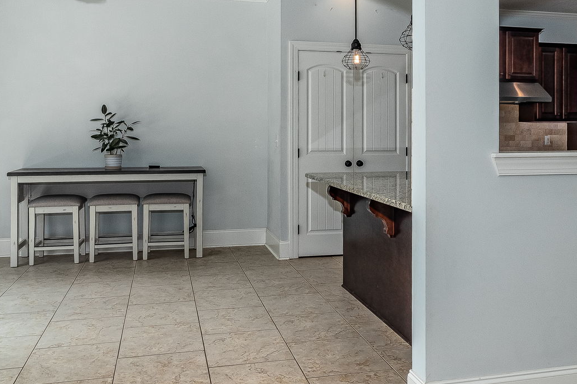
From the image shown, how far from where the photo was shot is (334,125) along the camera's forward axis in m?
5.35

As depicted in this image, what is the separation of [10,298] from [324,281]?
2284 millimetres

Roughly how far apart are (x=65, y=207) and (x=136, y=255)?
0.78 m

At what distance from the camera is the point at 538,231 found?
2.44 meters

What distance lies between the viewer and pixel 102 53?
5.41 meters

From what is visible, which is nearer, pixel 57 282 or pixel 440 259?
pixel 440 259

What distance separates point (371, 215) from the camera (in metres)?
3.75

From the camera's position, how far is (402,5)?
17.6ft

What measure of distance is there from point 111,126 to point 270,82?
5.18 feet

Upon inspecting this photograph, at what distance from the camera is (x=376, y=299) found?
3.74 meters

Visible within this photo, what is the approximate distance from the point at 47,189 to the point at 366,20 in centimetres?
345

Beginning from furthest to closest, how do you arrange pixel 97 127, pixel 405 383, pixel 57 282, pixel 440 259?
pixel 97 127
pixel 57 282
pixel 405 383
pixel 440 259

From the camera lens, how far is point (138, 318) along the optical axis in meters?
3.72

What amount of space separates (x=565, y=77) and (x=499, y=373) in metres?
4.68

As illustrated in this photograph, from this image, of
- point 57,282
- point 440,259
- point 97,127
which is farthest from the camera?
point 97,127

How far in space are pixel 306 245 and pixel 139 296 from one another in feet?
5.76

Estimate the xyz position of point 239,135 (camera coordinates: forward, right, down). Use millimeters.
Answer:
(5794, -498, -587)

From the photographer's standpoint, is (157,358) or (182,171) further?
(182,171)

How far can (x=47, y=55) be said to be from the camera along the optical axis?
17.4 ft

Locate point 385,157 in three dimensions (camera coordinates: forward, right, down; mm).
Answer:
(5484, 932, -347)

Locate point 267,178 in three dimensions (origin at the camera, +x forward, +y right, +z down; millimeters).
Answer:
(5876, -216, -155)

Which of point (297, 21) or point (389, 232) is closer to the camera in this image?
point (389, 232)

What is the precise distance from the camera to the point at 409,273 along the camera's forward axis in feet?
10.6
